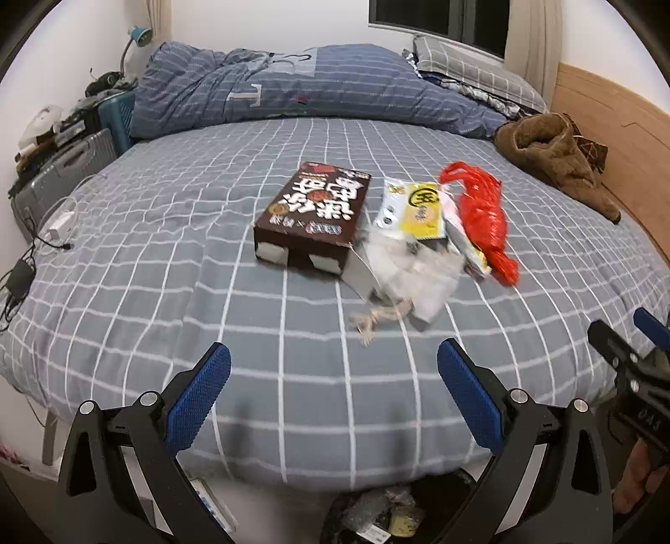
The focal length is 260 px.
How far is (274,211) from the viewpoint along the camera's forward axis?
0.24m

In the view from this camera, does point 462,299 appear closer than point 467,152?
Yes

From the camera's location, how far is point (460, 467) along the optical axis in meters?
0.15

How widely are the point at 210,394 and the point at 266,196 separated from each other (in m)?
0.31

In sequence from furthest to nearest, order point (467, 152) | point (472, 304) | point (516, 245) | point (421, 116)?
point (421, 116)
point (467, 152)
point (516, 245)
point (472, 304)

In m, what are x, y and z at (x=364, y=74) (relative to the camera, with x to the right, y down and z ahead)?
(0.108, -0.678, 0.672)

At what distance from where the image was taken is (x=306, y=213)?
23.8 centimetres

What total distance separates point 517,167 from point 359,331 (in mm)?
764

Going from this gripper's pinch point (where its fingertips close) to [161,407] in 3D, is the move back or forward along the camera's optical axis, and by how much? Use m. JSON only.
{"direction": "back", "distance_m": 0.071}

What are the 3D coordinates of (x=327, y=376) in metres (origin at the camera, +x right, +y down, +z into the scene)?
(-0.004, 0.072, 0.174)

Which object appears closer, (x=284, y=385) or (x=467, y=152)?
(x=284, y=385)

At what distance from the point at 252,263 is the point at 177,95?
2.820 feet

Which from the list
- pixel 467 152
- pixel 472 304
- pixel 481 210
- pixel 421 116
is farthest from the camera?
pixel 421 116

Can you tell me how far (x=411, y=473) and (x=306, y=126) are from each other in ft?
2.74

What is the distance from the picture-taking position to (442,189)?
0.33 meters

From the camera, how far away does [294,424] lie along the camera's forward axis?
0.15 metres

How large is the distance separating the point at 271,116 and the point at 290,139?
295 millimetres

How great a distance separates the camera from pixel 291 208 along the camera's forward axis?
0.24m

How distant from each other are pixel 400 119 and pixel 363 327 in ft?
2.84

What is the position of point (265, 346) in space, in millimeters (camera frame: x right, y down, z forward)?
(-51, 54, 185)

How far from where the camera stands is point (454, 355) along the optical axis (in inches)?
3.64

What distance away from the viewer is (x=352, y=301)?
0.22 metres

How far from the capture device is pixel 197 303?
0.20 meters

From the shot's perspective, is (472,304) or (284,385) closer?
(284,385)

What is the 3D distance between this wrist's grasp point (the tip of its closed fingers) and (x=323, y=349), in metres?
0.06

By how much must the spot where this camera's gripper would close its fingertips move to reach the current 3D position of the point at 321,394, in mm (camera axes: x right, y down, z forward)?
(-7, 48, 35)

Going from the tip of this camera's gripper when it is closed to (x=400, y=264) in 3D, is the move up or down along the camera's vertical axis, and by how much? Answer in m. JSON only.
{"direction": "up", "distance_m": 0.044}
